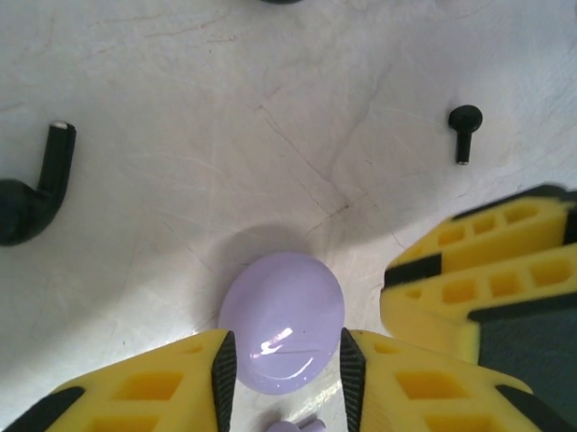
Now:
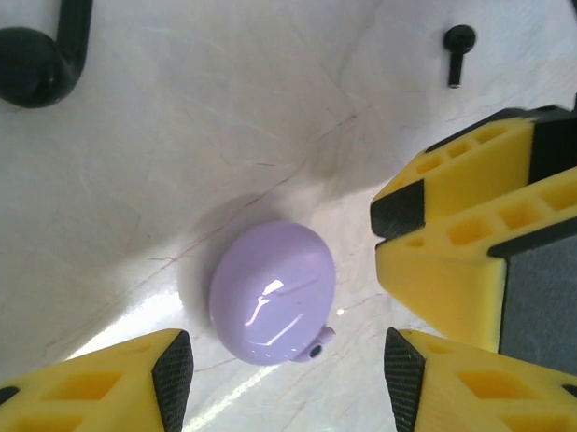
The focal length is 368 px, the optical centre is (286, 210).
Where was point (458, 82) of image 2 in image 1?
[467, 159]
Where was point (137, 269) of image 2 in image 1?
hidden
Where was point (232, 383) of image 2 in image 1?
out of view
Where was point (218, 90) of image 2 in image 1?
[198, 201]
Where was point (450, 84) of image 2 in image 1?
[458, 161]
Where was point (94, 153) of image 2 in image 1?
[72, 272]
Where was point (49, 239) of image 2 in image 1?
[24, 354]
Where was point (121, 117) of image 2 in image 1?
[100, 236]
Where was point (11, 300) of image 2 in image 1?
out of view
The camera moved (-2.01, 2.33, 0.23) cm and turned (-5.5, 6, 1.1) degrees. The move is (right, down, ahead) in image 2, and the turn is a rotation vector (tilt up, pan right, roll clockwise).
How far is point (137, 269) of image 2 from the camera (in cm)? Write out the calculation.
Same point in image 1: hidden, so can't triangulate
Depth by eye ≈ 10.4 cm
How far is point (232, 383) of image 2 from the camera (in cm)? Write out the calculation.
Same point in image 1: out of view, so can't triangulate
Depth by eye ≈ 13.5 cm
